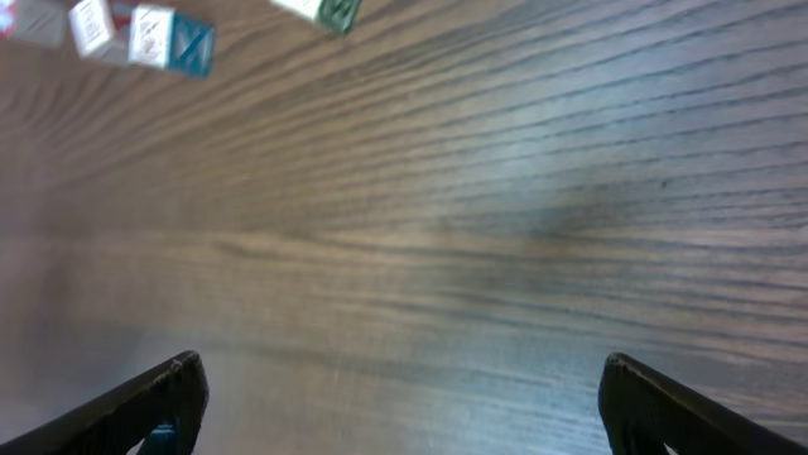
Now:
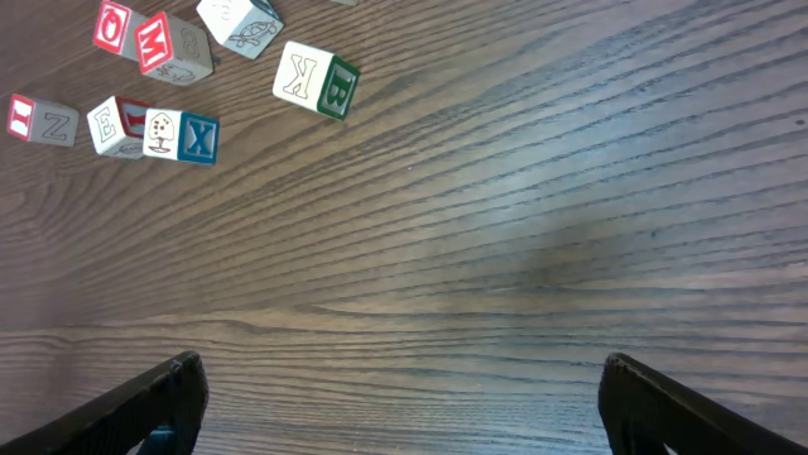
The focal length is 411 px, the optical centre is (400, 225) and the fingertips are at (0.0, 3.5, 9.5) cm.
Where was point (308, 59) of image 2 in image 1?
out of view
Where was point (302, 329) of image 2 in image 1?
[291, 255]
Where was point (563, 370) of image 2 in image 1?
[550, 316]
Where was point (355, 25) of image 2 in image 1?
out of view
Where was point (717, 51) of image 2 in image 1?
out of view
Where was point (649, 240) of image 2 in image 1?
[659, 190]
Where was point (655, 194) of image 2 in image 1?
[674, 140]
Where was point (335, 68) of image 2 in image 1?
out of view
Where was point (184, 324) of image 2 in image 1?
[174, 243]
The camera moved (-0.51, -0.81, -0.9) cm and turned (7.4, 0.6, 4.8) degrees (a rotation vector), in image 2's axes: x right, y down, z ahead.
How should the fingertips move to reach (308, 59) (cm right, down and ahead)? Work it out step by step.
Same point in image 1: out of view, so can't triangulate
Estimated depth ≈ 20.7 cm
Right of the camera = (x − centre x) × depth ÷ focal length = (308 − 400) × 20.7 ÷ 411 = -4.6 cm
Down from the camera = (y − centre y) × depth ÷ focal length = (59 − 225) × 20.7 ÷ 411 = -8.4 cm
From the fingertips = (right, down, depth) − fingertips = (-4.6, -8.4, 20.7) − (0.0, 3.5, 9.5) = (-4.6, -11.9, 11.2) cm
If I closed now, would that point be between the fingertips? no
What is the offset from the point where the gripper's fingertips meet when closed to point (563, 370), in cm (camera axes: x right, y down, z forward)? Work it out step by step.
Same point in image 1: (550, 316)
Lens distortion: small, but there's too little parallax to triangulate reliably
Estimated depth ≈ 19.5 cm
Right of the camera = (x − centre x) × depth ÷ focal length = (563 − 400) × 19.5 ÷ 411 = 7.7 cm
Down from the camera = (y − centre y) × depth ÷ focal length = (370 − 225) × 19.5 ÷ 411 = 6.9 cm
From the fingertips = (right, down, depth) − fingertips = (7.7, 6.9, 19.5) − (0.0, 3.5, 9.5) = (7.7, 3.4, 10.0) cm
If I closed now, would that point be between the fingertips? no
